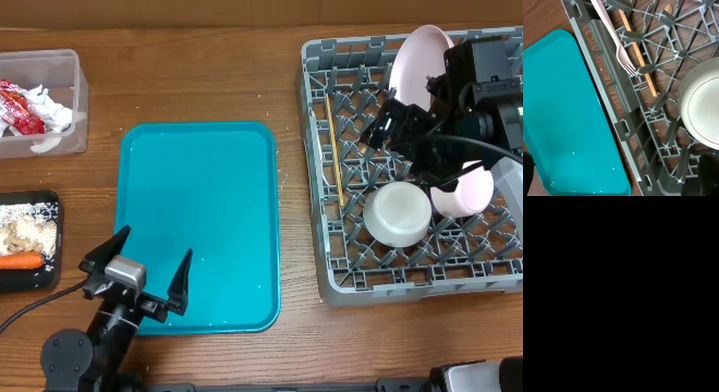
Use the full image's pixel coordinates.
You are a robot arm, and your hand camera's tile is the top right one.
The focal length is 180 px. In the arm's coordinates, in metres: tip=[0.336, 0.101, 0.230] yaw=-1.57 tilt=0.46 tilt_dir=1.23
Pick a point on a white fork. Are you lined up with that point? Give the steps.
White fork: at (616, 40)
Spot straight below the gripper: (675, 84)
Offset right in the picture: about -0.098 m
Offset up in the picture: about 0.069 m
Picture right, in the arm's axes = (cos(yaw), sin(yaw)) = (cos(-1.57), sin(-1.57)) = (0.001, -1.000)
Picture up, in the arm's axes = (-sin(yaw), cos(yaw)) = (1.000, 0.001)
Move = offset right * picture right + offset up * picture up = -0.098 * (0.001, -1.000) + 0.069 * (1.000, 0.001) = (0.069, 0.098) m
New position = tip + move = (0.336, 0.101) + (0.069, 0.098) = (0.405, 0.199) m
Distance to move = sqrt(0.069^2 + 0.098^2) = 0.120 m
Lined up (within 0.02 m)? 0.120 >= 0.02, so no
